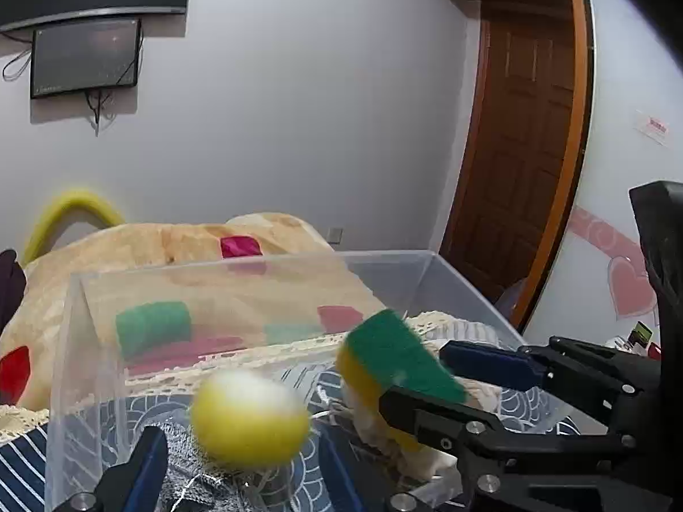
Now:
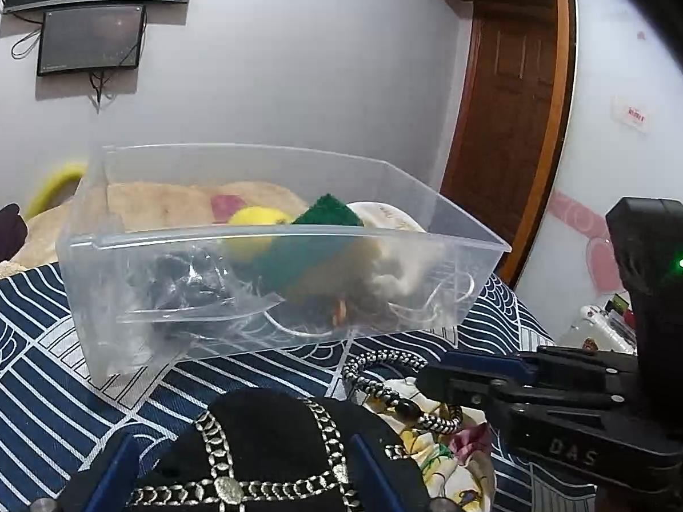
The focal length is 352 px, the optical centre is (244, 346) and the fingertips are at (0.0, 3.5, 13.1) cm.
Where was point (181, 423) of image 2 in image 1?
out of view
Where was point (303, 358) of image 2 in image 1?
out of view
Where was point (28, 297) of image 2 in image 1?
[21, 478]
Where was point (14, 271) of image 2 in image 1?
[5, 438]
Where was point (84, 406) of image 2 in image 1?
out of view
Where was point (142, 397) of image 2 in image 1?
out of view
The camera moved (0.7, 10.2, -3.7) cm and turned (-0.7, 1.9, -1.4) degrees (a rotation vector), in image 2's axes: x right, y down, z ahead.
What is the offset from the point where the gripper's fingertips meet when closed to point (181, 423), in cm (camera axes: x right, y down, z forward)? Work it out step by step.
In image 1: out of view, so can't triangulate
Estimated depth ≈ 15.1 cm
Right of the camera = (x - centre x) × depth / focal length = (181 - 244) × 15.1 / 352 = -2.7 cm
Down from the camera = (y - centre y) × depth / focal length = (423 - 346) × 15.1 / 352 = 3.3 cm
From the fingertips = (right, down, depth) - fingertips = (-2.7, 3.3, 15.1) - (0.0, 3.5, 13.1) = (-2.7, -0.2, 2.0) cm
Between the fingers? no
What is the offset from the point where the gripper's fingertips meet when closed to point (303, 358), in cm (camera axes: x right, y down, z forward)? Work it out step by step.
In image 1: out of view, so can't triangulate
Estimated depth ≈ 18.6 cm
Right of the camera = (x - centre x) × depth / focal length = (303 - 244) × 18.6 / 352 = 3.1 cm
Down from the camera = (y - centre y) × depth / focal length = (358 - 346) × 18.6 / 352 = 0.6 cm
From the fingertips = (right, down, depth) - fingertips = (3.1, 0.6, 18.6) - (0.0, 3.5, 13.1) = (3.1, -2.9, 5.5) cm
Between the fingers? no
